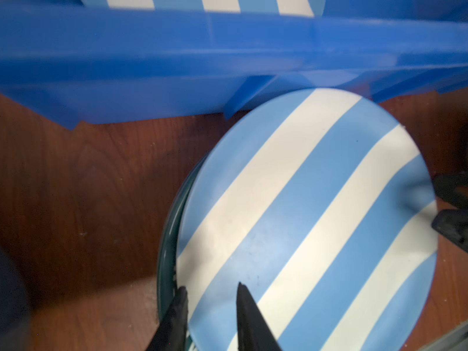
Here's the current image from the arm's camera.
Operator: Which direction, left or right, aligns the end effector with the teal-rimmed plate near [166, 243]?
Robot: The side of the gripper that the teal-rimmed plate near [166, 243] is on is the left.
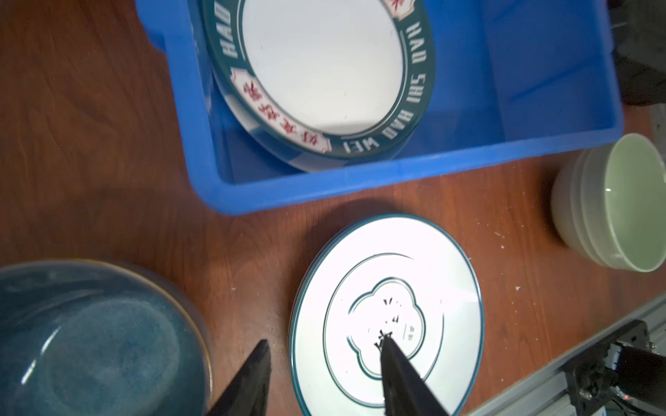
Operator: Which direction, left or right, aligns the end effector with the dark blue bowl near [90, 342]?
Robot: The side of the gripper that the dark blue bowl near [90, 342] is on is the left.
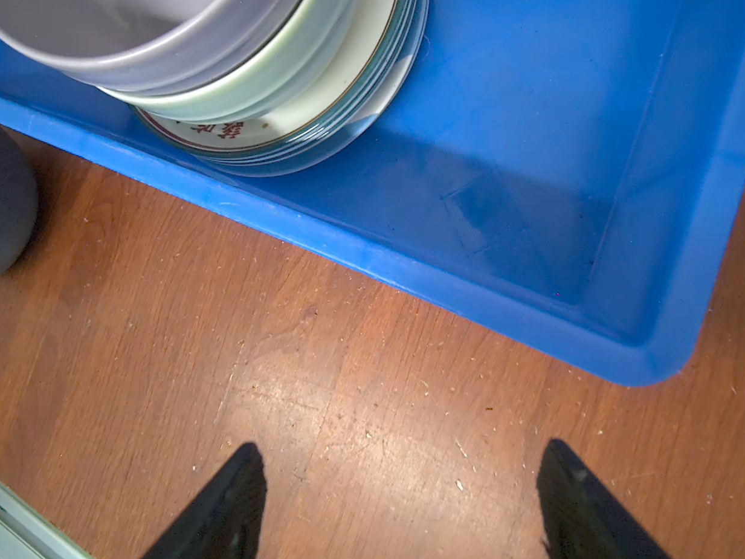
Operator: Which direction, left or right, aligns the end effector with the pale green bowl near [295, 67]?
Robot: The side of the gripper that the pale green bowl near [295, 67] is on is the left.
